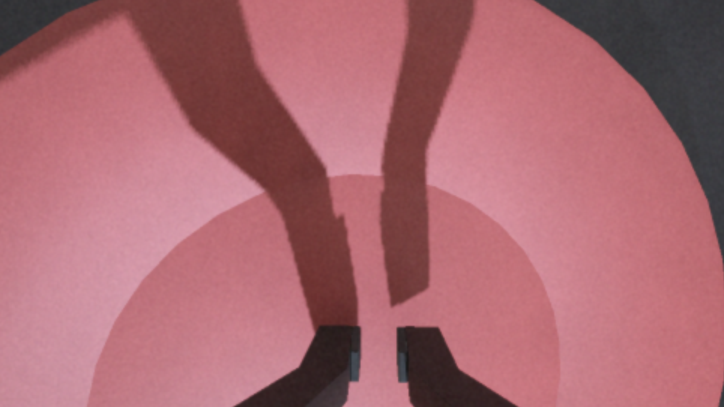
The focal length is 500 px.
- the move, not forward, that aims the claw at the plate at x=284, y=211? (in millimeters)
- Left by 26 mm / up by 39 mm.
- How far does the hand need to go straight ahead to be even with pixel x=651, y=180? (in millimeters)
- 16 mm.
- Tell me how far into the scene the plate at x=284, y=211 sits, measured from the camera. (in millimeters)
- 137 mm.
- How far forward must the end effector still travel before its fingertips draw level with pixel x=478, y=263? (in millimeters)
- 14 mm.
- Is pixel x=373, y=401 less than 10 mm from the gripper's fingertips?
- No.
- Does the extended centerline of the gripper come within 20 mm of pixel x=478, y=263?
- No.
- Please say if pixel x=651, y=180 is on the left or right of the tool.
- Right.
